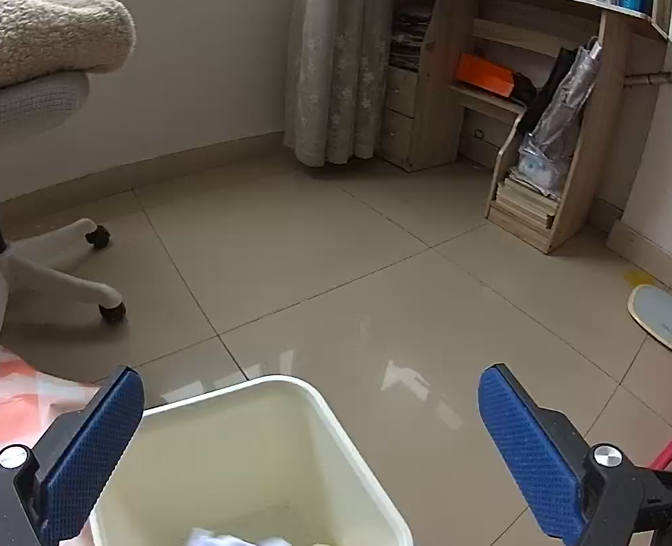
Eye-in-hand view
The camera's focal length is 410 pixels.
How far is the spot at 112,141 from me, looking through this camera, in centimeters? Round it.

approximately 114 cm

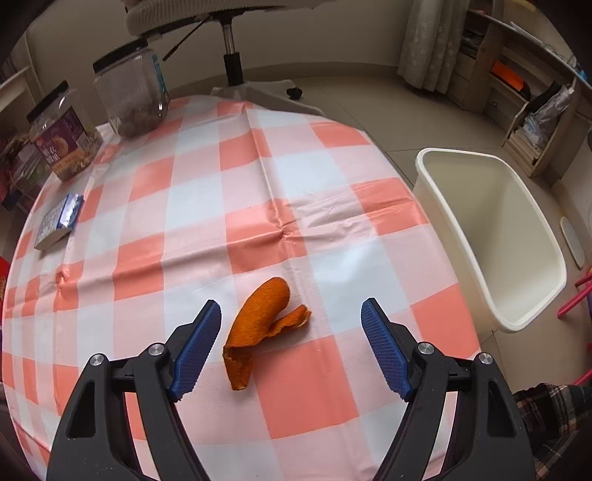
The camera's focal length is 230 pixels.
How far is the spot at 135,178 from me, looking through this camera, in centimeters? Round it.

approximately 22 cm

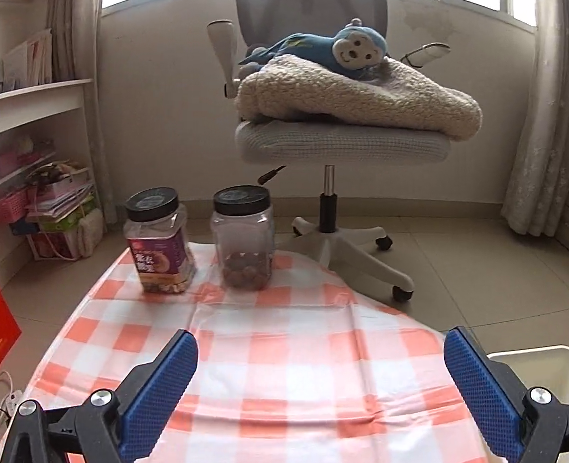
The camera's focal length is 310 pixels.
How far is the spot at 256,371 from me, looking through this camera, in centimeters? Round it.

approximately 37 cm

